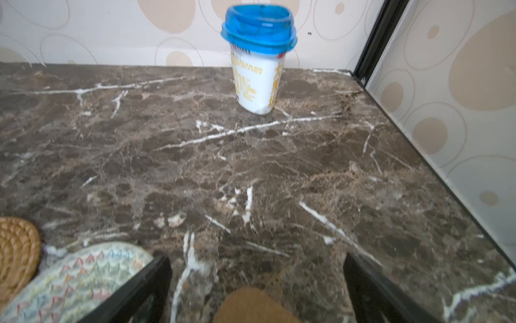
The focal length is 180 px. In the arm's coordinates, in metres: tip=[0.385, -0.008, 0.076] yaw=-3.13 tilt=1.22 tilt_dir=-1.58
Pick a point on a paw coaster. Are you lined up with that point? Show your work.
Paw coaster: pixel (251, 304)
Where the gripper would land if lowered vertically: (254, 288)
Error right in the image ~ -0.002 m
Error up in the image ~ -0.009 m
Image right, in the arm's axes = (cos(yaw), sin(yaw)) = (cos(-3.13), sin(-3.13)) = (-1.000, -0.012)
Image up, in the arm's axes = (-sin(yaw), cos(yaw)) = (0.012, -1.000)
Move = error right * image right + error up * image up = -0.002 * (-1.000, -0.012) + (-0.009) * (0.012, -1.000) = (0.002, 0.009) m
New position = tip + move = (0.385, -0.008) + (0.002, 0.009) = (0.387, 0.001) m
Distance to move = sqrt(0.002**2 + 0.009**2) = 0.009 m
Lined up (within 0.02 m)? 0.009 < 0.02, so yes
